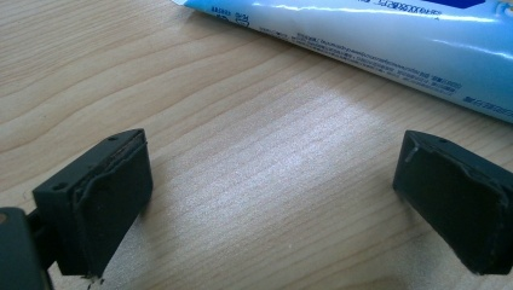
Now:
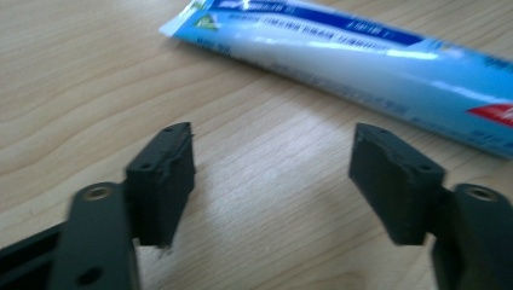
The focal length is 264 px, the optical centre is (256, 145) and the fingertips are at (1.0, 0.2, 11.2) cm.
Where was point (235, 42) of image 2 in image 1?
[254, 10]
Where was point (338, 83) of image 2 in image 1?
[374, 57]
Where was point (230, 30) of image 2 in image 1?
out of view
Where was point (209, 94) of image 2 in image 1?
[225, 70]
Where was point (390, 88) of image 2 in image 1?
[440, 60]
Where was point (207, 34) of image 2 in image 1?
[223, 2]
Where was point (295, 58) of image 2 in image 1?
[325, 27]
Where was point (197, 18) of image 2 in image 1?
out of view
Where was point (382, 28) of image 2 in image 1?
out of view
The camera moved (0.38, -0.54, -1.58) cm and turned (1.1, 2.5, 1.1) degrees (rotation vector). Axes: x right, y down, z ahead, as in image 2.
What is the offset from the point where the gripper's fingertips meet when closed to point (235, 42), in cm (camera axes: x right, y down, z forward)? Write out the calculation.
In image 1: (254, 10)
Lens distortion: small
With the camera's turn undone = (254, 10) rotated by (-1.1, -2.5, -1.1) degrees = (240, 16)
Shift in y = 16 − 42 = -26 px
Pixels from centre = 16 − 145 = -129 px
Depth = (focal length × move down − pixels from centre × move ahead) ÷ shift = (264 × (-0.54) − (-129) × (-1.58)) ÷ (-26) = (-142.56 − 203.82) ÷ (-26) = -346.38 ÷ (-26) = 13.3 cm
Right of the camera = (x − centre x) × depth ÷ focal length = (235 − 256) × 13.3 ÷ 264 = -1.1 cm
Down from the camera = (y − centre y) × depth ÷ focal length = (42 − 145) × 13.3 ÷ 264 = -5.2 cm
From the fingertips = (right, down, depth) − fingertips = (-1.1, -5.2, 13.3) − (1.0, 0.2, 11.2) = (-2.1, -5.4, 2.1) cm
Between the fingers? no
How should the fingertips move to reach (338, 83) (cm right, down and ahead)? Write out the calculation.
In image 1: (374, 57)
Lens distortion: small
With the camera's turn undone = (374, 57) rotated by (-1.1, -2.5, -1.1) degrees = (358, 62)
Shift in y = 62 − 83 = -21 px
Pixels from centre = 62 − 145 = -83 px
Depth = (focal length × move down − pixels from centre × move ahead) ÷ shift = (264 × (-0.54) − (-83) × (-1.58)) ÷ (-21) = (-142.56 − 131.14) ÷ (-21) = -273.7 ÷ (-21) = 13.0 cm
Right of the camera = (x − centre x) × depth ÷ focal length = (338 − 256) × 13.0 ÷ 264 = 4.0 cm
Down from the camera = (y − centre y) × depth ÷ focal length = (83 − 145) × 13.0 ÷ 264 = -3.1 cm
From the fingertips = (right, down, depth) − fingertips = (4.0, -3.1, 13.0) − (1.0, 0.2, 11.2) = (3.0, -3.3, 1.8) cm
Between the fingers? no
